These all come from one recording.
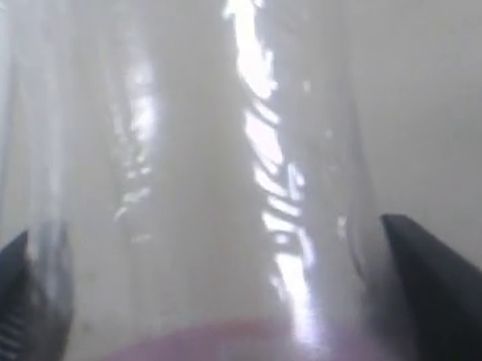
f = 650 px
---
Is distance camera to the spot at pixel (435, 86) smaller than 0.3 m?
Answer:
nope
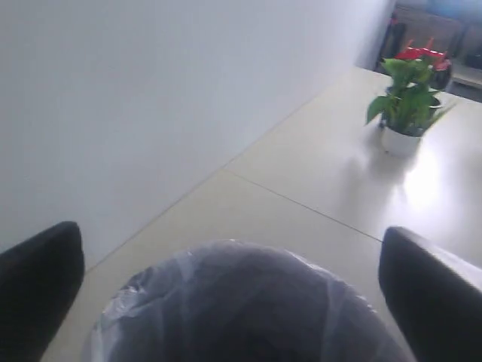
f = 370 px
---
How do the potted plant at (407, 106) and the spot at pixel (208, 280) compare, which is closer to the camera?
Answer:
Of the two, the potted plant at (407, 106) and the spot at pixel (208, 280), the one nearest the camera is the spot at pixel (208, 280).
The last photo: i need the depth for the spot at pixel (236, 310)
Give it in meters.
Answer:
The spot at pixel (236, 310) is at a depth of 0.413 m.
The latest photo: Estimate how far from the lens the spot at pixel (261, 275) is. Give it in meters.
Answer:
Seen from the camera, the spot at pixel (261, 275) lies at a depth of 0.407 m.
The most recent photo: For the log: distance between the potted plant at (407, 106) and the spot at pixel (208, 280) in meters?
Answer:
The actual distance between the potted plant at (407, 106) and the spot at pixel (208, 280) is close to 0.614 m.
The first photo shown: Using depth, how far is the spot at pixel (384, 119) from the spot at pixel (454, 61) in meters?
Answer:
From the spot at pixel (384, 119) to the spot at pixel (454, 61) it is 0.062 m.
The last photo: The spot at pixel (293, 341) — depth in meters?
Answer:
From where the picture was taken, the spot at pixel (293, 341) is about 0.388 m away.
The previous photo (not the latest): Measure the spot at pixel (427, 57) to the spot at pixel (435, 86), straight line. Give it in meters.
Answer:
distance from the spot at pixel (427, 57) to the spot at pixel (435, 86) is roughly 0.024 m
